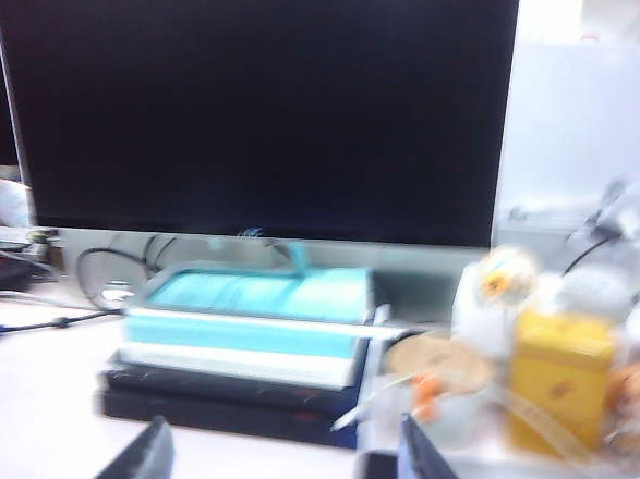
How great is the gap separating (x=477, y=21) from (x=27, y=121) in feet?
1.59

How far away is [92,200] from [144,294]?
125 mm

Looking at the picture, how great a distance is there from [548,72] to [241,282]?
1.620 feet

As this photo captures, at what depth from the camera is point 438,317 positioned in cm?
73.0

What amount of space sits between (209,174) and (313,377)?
24.4 cm

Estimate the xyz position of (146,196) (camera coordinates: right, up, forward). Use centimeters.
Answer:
(-19.5, 4.9, 56.8)

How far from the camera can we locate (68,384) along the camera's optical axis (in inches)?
23.85

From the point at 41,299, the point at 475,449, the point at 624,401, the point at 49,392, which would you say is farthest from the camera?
the point at 41,299

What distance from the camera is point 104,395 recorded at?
54.5cm

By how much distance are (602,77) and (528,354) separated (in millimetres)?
408

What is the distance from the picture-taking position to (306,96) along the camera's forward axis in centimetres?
49.9

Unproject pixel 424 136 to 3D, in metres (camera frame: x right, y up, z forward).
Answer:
(0.105, 0.104, 0.493)

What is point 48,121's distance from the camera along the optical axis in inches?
21.84

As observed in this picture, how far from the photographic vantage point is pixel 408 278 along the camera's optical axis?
72.7cm

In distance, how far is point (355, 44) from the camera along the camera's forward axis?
0.48 metres

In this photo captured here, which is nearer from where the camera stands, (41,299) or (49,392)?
(49,392)

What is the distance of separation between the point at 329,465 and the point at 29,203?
44.9 centimetres

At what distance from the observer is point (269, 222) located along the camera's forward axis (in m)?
0.55

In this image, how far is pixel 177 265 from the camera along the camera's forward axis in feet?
2.25

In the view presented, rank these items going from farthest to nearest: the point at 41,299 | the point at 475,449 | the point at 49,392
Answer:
the point at 41,299, the point at 49,392, the point at 475,449

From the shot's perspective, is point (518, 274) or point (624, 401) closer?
point (624, 401)

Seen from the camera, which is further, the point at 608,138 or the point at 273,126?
the point at 608,138

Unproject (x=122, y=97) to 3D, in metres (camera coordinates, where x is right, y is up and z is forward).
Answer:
(-0.208, 0.151, 0.532)
